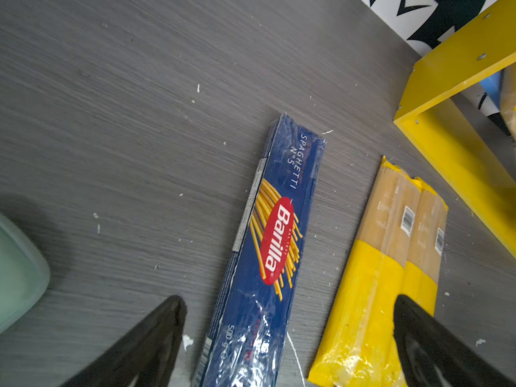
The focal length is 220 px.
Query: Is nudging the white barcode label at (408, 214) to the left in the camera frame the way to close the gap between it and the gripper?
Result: yes
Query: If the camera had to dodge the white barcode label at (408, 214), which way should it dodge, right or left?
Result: left
